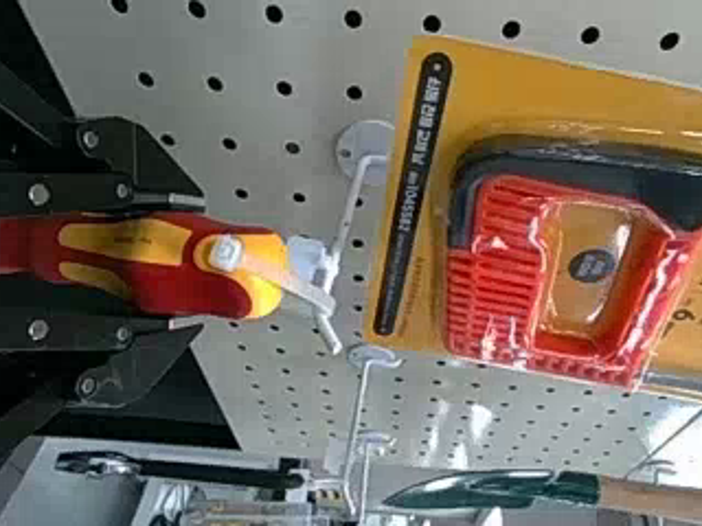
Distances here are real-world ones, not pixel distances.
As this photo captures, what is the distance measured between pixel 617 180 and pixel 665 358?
0.10m

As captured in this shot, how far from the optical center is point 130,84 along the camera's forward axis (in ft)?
0.69

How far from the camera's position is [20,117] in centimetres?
10.7

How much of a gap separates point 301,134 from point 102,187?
111 mm

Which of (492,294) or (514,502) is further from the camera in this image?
(514,502)

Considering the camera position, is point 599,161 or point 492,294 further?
point 492,294

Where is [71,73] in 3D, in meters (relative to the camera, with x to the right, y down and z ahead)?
(-0.116, -0.080, 0.209)

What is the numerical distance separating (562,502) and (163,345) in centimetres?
26.0

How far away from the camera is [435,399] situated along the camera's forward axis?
38.5 centimetres

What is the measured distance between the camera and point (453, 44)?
0.11m

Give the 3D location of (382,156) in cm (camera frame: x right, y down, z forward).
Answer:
(1.5, -4.7, 21.1)

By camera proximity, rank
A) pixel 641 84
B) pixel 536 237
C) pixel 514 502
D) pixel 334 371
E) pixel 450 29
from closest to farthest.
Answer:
pixel 641 84
pixel 536 237
pixel 450 29
pixel 514 502
pixel 334 371

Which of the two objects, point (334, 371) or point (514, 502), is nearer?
point (514, 502)

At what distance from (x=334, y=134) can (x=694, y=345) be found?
0.552 ft

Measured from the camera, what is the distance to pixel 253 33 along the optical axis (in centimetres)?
18.5

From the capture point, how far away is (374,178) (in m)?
0.22

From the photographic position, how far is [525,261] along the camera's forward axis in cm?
14.1

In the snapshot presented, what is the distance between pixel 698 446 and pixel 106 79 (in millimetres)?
514

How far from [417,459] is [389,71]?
0.41m

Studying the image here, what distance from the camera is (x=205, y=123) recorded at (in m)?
0.22

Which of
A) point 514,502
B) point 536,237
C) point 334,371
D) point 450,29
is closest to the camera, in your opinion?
point 536,237

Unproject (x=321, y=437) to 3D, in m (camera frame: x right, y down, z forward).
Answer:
(-0.027, 0.168, 0.460)

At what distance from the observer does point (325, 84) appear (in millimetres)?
195
